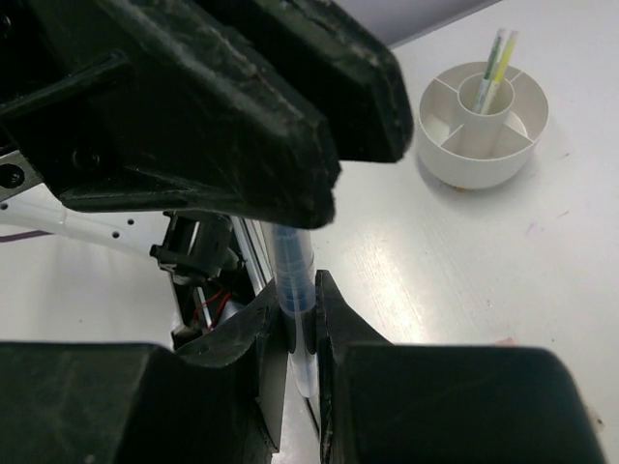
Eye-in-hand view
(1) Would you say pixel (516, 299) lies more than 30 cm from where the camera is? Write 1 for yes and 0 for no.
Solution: 1
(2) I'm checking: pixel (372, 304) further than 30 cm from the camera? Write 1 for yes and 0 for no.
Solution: 1
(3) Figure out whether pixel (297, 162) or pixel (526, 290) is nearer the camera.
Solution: pixel (297, 162)
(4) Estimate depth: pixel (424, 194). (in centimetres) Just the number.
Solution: 52.7
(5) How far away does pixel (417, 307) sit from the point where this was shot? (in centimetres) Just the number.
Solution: 47.2
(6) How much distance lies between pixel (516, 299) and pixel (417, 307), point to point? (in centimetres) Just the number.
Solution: 11.8
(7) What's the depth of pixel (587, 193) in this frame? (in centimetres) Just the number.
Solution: 48.4
